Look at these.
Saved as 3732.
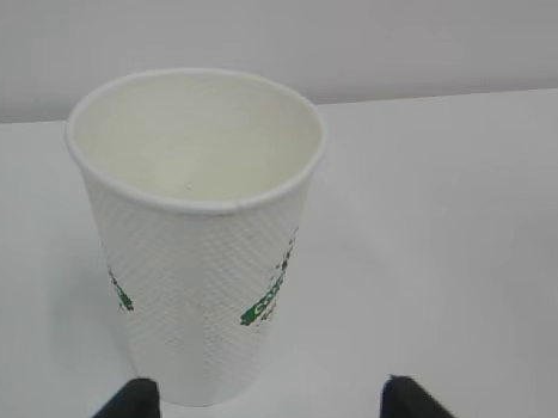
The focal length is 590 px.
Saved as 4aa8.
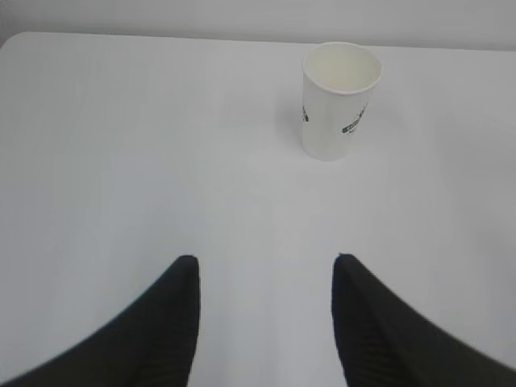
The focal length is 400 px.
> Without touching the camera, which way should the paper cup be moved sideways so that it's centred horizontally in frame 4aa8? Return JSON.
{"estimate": "left"}
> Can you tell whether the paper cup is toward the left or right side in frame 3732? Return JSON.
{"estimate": "left"}
